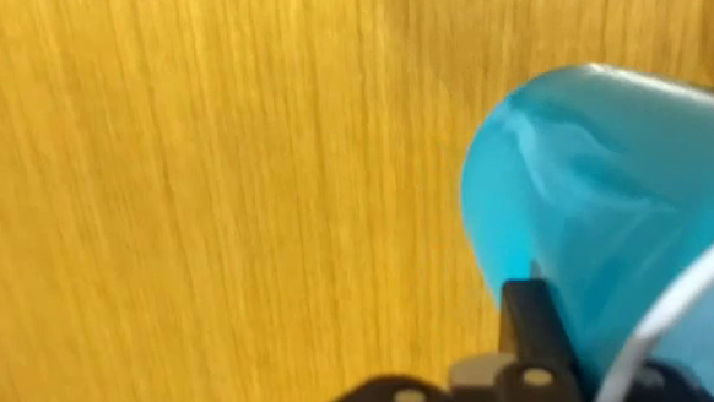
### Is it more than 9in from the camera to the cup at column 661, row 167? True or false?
False.

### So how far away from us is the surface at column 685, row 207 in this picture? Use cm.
12.9cm.

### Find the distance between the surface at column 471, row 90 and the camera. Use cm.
38.8cm.

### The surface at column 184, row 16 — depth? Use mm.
449mm.

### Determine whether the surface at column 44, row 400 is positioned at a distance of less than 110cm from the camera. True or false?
True.

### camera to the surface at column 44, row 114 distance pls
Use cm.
54.0cm.

